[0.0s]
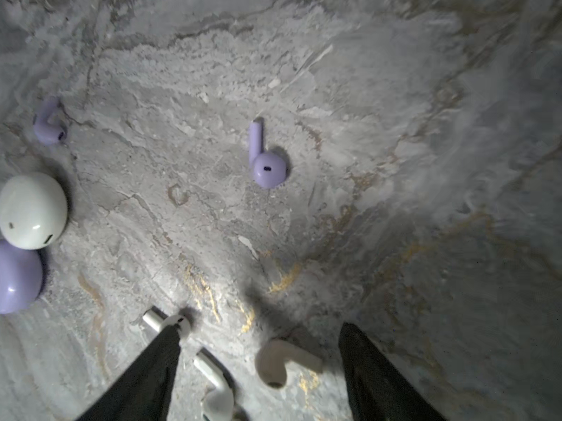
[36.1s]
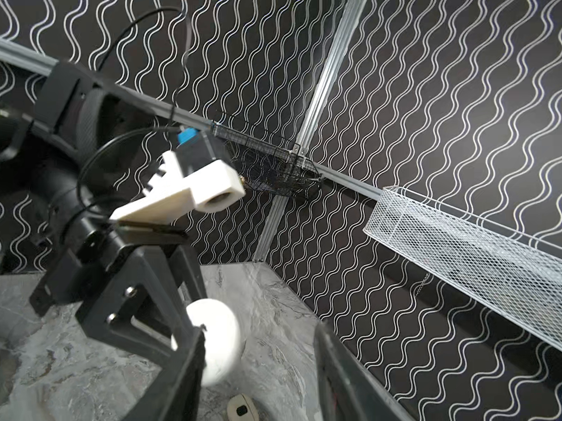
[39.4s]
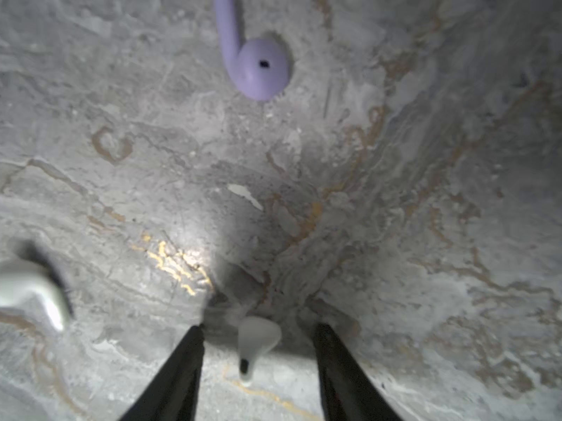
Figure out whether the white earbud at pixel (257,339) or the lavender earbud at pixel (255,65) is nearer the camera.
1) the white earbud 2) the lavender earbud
2
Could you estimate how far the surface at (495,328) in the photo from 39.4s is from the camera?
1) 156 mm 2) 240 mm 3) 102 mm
3
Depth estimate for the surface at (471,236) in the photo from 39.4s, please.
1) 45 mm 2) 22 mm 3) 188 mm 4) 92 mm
4
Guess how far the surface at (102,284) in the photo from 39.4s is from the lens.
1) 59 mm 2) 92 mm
2
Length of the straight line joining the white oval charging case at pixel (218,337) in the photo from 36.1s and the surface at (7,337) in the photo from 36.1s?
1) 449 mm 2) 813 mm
1
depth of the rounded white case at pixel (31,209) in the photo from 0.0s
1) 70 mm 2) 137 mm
2
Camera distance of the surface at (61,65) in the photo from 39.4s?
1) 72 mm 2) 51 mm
1
